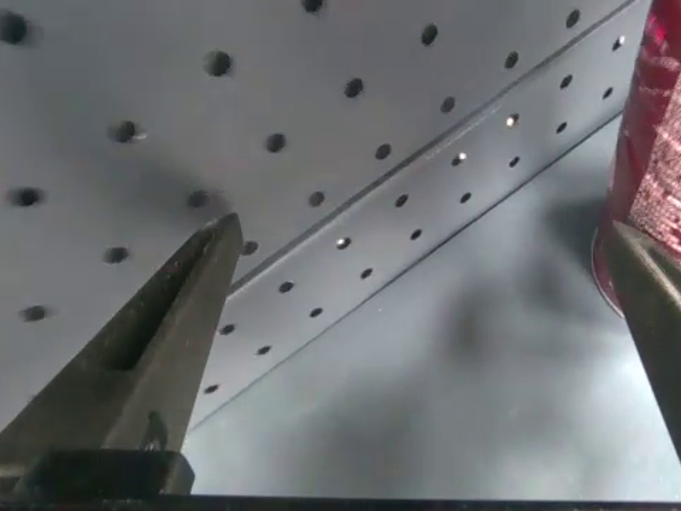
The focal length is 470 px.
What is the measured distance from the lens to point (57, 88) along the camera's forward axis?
9.4cm

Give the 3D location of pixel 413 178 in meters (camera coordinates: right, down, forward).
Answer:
(0.025, -0.026, 0.156)

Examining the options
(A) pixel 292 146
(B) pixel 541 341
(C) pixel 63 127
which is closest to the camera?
(C) pixel 63 127

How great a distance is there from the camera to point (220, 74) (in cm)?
10.5

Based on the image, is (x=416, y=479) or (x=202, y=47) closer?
(x=202, y=47)

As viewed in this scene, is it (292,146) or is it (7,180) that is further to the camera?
(292,146)

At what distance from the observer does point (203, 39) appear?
0.10m

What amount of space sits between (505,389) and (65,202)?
14.4 cm

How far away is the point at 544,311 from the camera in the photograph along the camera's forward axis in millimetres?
167

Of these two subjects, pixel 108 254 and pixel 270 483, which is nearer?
pixel 108 254

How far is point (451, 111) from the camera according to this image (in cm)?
14.3

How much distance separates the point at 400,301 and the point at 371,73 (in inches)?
3.65

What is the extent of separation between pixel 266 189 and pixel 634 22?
0.14m

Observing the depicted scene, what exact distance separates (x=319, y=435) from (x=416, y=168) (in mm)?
102

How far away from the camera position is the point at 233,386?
18.5cm

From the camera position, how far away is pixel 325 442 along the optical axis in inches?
6.69

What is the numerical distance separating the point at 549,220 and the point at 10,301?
17.6 centimetres

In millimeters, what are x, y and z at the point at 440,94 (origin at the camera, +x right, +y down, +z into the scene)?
(30, -48, 136)

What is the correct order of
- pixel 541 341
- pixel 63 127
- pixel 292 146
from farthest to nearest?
1. pixel 541 341
2. pixel 292 146
3. pixel 63 127

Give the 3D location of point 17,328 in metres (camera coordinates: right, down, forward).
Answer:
(-0.082, 0.019, 0.125)

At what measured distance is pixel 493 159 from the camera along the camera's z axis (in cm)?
16.8

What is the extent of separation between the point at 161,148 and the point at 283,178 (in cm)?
3.3

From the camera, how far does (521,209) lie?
18.5 cm
